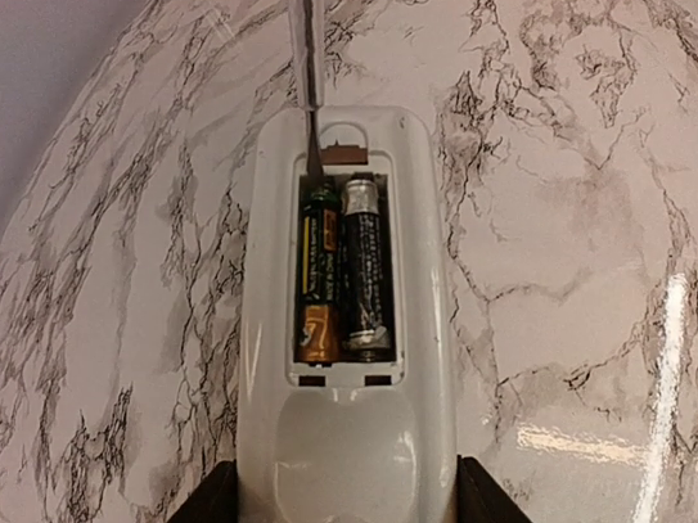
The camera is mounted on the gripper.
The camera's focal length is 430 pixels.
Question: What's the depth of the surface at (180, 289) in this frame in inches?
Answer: 10.7 in.

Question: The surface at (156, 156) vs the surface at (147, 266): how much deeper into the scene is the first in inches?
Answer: 2.0 in.

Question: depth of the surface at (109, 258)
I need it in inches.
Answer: 12.2 in.

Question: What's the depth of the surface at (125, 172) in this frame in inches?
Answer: 13.7 in.

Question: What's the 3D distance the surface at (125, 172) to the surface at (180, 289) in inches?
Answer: 6.0 in.

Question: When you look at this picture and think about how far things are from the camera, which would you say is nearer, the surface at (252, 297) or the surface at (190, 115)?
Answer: The surface at (252, 297).

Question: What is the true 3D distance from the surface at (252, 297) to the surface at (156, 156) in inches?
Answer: 11.9 in.

